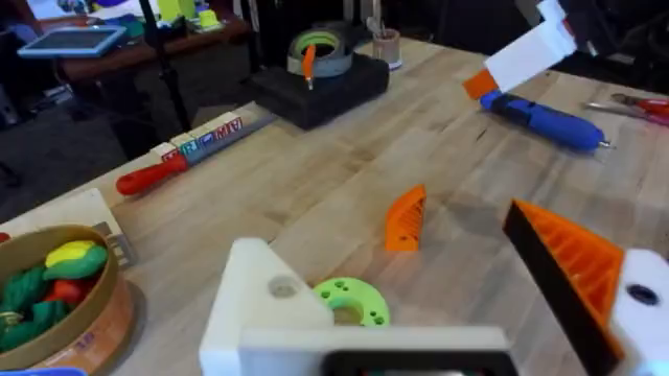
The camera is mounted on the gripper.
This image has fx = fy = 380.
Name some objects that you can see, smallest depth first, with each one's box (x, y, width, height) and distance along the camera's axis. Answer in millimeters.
- round wooden container: [0, 226, 134, 148], 313 mm
- green and yellow toy: [43, 240, 65, 40], 333 mm
- green plastic ring: [314, 278, 76, 49], 386 mm
- orange plastic wedge: [386, 184, 40, 67], 430 mm
- orange-handled tool: [116, 154, 73, 41], 543 mm
- red-handled knife: [116, 114, 160, 81], 548 mm
- blue glue gun: [480, 90, 130, 62], 586 mm
- orange-handled tool: [302, 44, 14, 46], 666 mm
- red pliers: [585, 93, 84, 33], 666 mm
- black foam block: [250, 53, 139, 77], 672 mm
- tape roll: [287, 28, 65, 49], 707 mm
- blue tablet: [18, 26, 108, 32], 1313 mm

